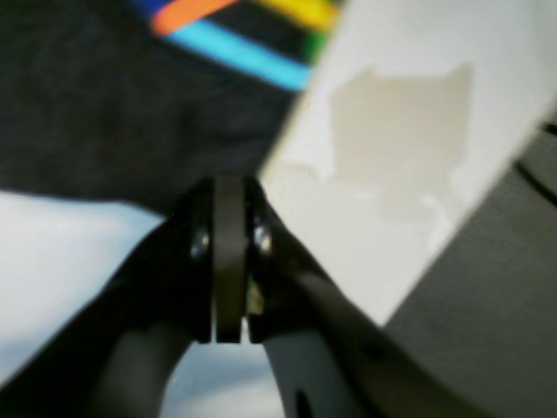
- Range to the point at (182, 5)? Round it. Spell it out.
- five inches
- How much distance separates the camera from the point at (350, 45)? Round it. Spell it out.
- five inches
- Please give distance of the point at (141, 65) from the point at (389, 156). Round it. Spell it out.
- four inches
